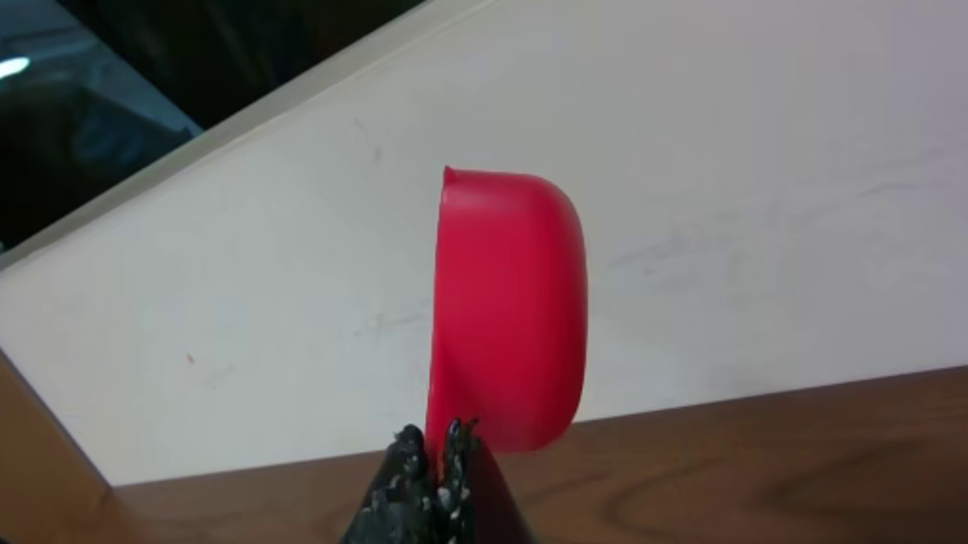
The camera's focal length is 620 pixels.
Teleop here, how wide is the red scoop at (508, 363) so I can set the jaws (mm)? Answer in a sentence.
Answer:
The physical width of the red scoop at (508, 363) comes out to 26 millimetres.
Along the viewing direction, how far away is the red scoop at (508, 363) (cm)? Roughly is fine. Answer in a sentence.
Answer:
Along the camera's viewing axis, the red scoop at (508, 363) is 10 centimetres out.
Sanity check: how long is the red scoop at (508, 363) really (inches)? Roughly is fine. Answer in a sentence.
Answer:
The length of the red scoop at (508, 363) is about 2 inches.
